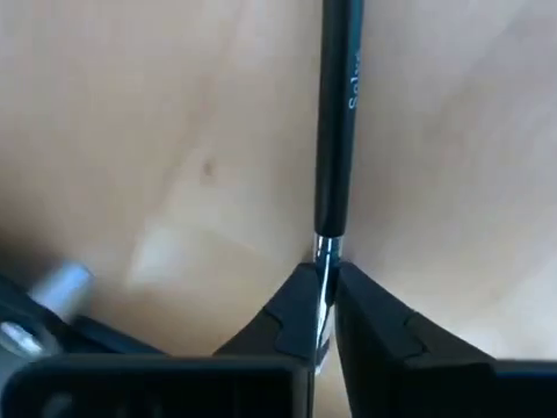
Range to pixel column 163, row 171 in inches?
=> 3.9
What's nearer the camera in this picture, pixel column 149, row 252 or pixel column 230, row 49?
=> pixel column 230, row 49
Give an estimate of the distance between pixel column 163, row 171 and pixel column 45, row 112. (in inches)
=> 1.3
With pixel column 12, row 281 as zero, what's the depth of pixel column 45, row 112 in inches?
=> -1.3
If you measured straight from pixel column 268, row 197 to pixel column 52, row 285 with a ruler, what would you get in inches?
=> 3.0
